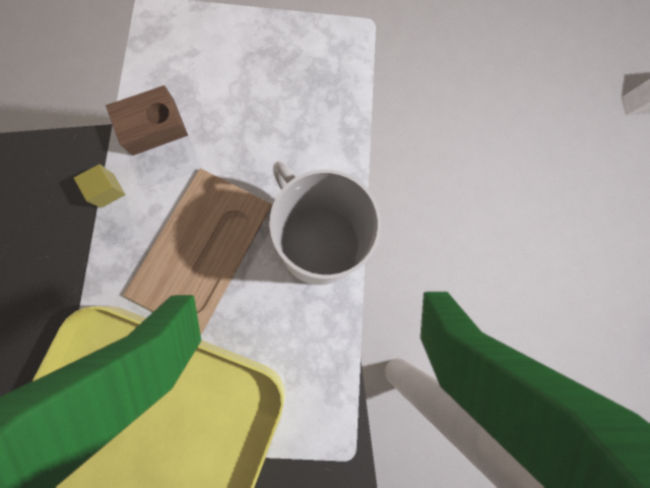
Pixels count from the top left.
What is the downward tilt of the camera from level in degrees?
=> 80 deg
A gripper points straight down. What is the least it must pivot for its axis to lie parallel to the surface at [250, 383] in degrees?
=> 90 deg
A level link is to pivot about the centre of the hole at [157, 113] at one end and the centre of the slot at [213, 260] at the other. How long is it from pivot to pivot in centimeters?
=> 17.2cm
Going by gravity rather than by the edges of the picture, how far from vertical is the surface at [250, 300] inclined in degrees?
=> 90 deg
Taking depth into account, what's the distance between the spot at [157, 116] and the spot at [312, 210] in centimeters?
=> 20.7cm
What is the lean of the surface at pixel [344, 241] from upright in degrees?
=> 90 deg
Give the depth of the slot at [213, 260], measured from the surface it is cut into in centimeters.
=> 0.4cm
